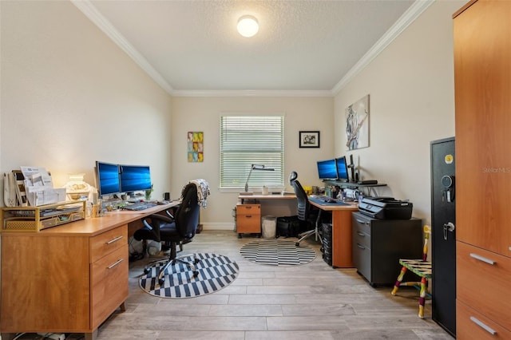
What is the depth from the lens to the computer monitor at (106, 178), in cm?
213.3
